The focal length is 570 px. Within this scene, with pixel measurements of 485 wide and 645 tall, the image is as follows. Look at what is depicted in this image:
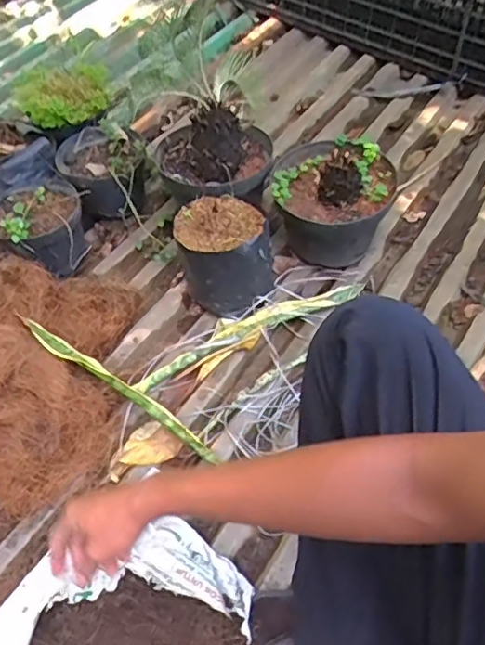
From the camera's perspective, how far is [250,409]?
0.889 metres

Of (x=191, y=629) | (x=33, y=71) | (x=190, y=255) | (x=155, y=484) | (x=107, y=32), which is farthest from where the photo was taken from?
(x=107, y=32)

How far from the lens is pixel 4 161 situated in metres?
1.118

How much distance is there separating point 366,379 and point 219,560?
372 mm

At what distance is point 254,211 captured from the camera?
958 mm

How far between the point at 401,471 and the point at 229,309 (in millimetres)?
615

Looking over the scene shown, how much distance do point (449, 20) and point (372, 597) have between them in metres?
1.480

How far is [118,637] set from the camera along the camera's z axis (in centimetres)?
66.8

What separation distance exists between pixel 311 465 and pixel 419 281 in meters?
0.705

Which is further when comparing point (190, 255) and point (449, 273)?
point (449, 273)

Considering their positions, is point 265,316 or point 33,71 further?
point 33,71

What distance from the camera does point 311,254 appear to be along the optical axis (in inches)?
42.14

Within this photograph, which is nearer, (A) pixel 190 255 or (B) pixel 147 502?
(B) pixel 147 502

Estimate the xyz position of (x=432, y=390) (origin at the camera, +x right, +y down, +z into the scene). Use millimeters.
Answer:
(158, 57, 472)

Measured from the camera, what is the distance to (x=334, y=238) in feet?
3.379

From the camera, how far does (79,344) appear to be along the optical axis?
3.033ft

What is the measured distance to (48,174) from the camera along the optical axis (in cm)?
109.5

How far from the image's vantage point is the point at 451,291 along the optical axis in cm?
103.1

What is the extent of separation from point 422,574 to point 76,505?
331 mm

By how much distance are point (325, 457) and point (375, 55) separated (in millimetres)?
1501

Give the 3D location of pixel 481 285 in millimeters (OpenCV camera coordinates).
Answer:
(436, -67, 1038)

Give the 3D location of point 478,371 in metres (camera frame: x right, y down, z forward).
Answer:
(0.381, 0.080, 0.916)

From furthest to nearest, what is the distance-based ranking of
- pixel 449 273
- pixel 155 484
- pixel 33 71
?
pixel 33 71, pixel 449 273, pixel 155 484
